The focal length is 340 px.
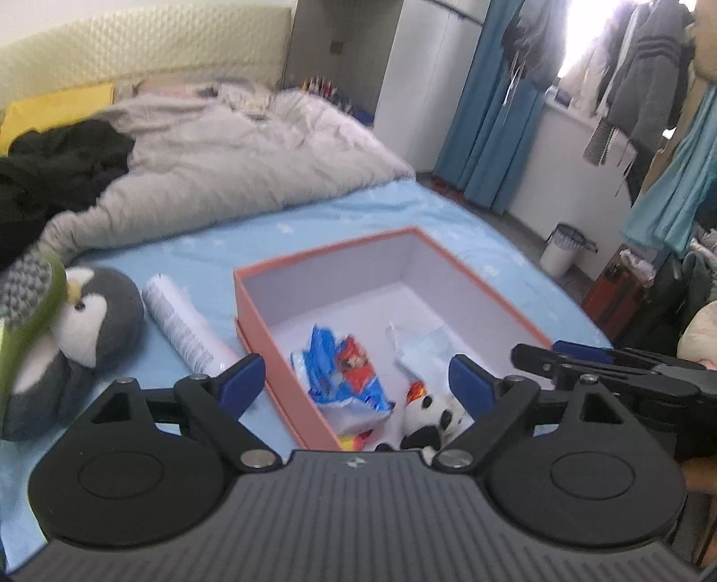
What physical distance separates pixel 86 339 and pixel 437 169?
98.14 inches

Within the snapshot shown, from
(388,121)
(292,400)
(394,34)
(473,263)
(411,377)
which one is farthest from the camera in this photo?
(388,121)

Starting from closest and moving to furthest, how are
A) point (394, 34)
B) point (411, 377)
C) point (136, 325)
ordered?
point (136, 325)
point (411, 377)
point (394, 34)

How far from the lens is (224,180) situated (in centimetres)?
59.5

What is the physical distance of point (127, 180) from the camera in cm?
52.4

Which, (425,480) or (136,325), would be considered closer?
(425,480)

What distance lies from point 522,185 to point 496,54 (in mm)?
955

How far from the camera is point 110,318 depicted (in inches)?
12.87

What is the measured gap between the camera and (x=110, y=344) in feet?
1.059

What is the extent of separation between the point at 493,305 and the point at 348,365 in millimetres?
220

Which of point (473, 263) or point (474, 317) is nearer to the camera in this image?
point (474, 317)

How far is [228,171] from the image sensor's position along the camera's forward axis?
0.609 metres

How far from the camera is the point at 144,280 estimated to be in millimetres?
478

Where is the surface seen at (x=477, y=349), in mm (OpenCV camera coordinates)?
(188, 107, 495)

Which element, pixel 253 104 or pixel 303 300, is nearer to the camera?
pixel 303 300

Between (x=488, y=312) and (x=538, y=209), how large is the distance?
2016 mm

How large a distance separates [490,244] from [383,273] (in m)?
0.378

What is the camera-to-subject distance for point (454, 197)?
7.722 feet

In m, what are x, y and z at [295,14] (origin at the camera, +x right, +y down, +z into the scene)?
(-0.358, -1.539, 1.455)

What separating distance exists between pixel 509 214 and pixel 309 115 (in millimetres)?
1803

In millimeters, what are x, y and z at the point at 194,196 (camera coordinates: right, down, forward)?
(-304, -158, 559)

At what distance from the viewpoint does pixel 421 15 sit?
1.430m

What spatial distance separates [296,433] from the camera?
1.098 feet
